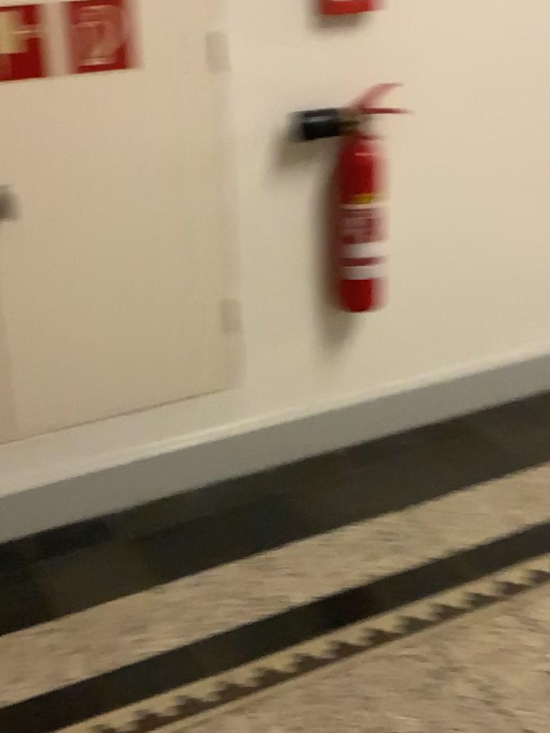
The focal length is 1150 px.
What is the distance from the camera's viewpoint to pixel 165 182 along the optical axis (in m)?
2.42

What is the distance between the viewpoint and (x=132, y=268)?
246 centimetres

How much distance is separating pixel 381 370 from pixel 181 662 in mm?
936

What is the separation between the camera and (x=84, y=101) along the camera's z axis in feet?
7.48

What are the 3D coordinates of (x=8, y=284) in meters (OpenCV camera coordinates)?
(-0.54, -0.17, 2.37)

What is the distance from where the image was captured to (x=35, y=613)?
2347mm

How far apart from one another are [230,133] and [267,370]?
1.88 feet

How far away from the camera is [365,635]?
7.40 ft

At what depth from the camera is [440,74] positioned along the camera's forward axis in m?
2.56

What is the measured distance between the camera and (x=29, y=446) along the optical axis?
253cm

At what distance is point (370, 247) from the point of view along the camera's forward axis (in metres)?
2.67

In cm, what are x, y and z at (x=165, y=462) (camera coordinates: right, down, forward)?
(-25, 22, 266)

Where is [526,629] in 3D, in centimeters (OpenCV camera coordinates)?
(49, 51, 225)

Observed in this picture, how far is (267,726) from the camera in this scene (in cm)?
203
